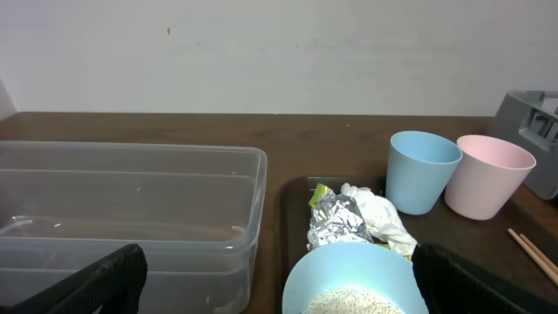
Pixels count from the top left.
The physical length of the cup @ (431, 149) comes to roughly 4.0 inches.
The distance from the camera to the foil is 11.6 inches.
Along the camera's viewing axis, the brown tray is 12.4 inches out.
